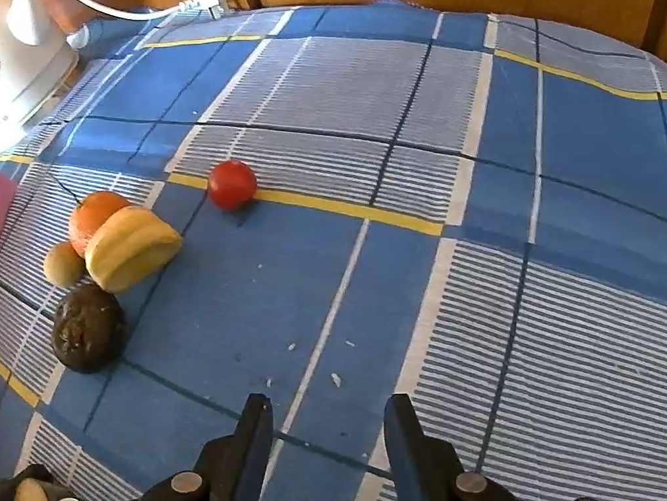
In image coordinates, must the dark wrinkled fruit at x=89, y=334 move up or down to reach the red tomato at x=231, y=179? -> up
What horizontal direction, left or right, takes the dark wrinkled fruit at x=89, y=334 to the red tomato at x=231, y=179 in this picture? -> right
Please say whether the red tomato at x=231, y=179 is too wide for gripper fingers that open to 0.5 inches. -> yes
